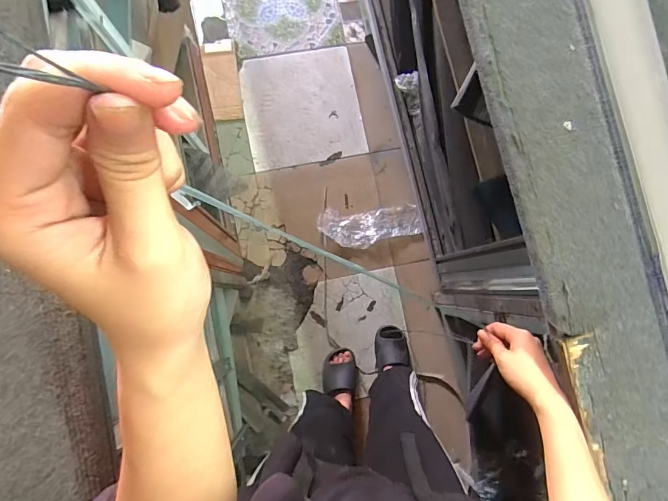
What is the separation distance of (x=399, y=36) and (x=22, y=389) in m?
1.418

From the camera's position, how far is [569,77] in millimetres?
477

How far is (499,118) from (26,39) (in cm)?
46.3

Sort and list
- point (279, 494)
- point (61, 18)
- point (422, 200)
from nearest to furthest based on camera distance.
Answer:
point (279, 494) < point (61, 18) < point (422, 200)

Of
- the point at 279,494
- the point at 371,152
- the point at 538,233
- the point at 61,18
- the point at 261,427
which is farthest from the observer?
the point at 371,152

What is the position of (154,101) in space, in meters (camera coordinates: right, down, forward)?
(-0.048, -0.040, 0.111)

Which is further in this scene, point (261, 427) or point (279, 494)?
point (261, 427)

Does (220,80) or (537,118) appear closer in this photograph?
(537,118)

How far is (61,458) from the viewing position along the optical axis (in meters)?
0.314

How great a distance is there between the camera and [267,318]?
4.715 feet

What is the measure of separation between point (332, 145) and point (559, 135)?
3.726 ft

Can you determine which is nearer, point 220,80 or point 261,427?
point 261,427

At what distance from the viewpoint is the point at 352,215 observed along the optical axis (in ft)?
4.868

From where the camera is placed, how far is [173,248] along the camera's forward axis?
141 millimetres

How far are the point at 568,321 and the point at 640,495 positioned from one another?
201mm

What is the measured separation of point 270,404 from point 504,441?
26.22 inches

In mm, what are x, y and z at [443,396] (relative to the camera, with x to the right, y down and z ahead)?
(386, 514, 1394)

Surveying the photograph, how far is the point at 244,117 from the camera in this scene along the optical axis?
1540mm

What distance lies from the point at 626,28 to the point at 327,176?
1097 mm

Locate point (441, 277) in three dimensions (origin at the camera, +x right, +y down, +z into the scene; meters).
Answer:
(0.344, 0.086, 1.265)

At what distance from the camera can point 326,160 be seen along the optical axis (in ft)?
4.999

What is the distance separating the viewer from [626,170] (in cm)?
45.3

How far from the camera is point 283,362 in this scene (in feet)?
4.659
